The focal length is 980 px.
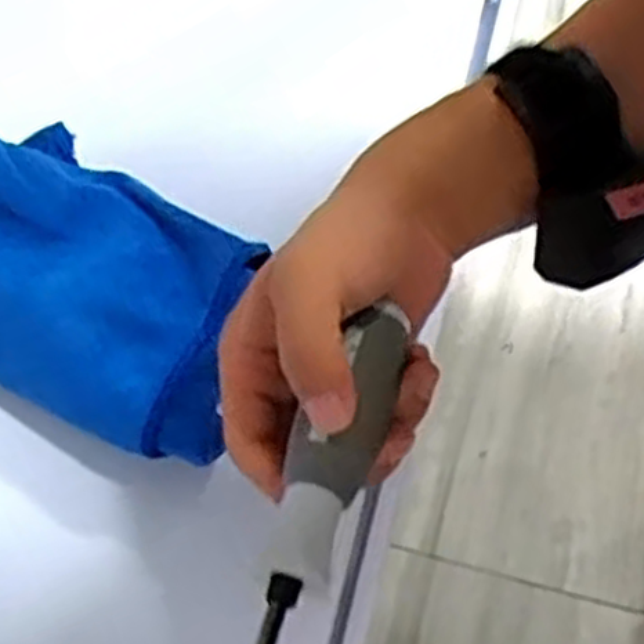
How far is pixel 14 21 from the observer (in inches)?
25.42

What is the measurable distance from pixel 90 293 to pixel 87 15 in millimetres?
312

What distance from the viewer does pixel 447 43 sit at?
762 mm

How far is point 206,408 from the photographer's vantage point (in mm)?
421

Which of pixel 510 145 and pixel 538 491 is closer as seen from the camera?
pixel 510 145

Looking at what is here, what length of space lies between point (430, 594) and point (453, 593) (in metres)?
0.014

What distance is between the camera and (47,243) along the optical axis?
1.454 ft

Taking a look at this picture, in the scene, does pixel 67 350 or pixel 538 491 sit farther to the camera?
pixel 538 491

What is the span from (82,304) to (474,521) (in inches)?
11.17

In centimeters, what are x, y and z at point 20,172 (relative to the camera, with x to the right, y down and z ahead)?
(-13.9, -6.9, 44.9)

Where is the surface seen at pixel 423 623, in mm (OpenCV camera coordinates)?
(58, 172, 552)

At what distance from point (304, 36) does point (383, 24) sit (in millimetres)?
63

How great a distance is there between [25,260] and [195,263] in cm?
7.7

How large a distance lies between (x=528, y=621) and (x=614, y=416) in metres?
0.148

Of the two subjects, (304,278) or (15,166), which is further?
(15,166)

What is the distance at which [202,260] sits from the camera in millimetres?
440

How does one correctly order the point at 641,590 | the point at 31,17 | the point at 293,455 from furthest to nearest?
1. the point at 31,17
2. the point at 641,590
3. the point at 293,455

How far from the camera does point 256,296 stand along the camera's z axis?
35.1 centimetres

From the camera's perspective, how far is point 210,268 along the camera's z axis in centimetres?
43.8

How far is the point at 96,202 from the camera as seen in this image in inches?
17.86

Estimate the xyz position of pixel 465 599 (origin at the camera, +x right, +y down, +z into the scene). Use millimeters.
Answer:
(82, 160, 560)

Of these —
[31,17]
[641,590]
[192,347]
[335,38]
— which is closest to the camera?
[192,347]

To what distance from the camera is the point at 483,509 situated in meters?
0.591
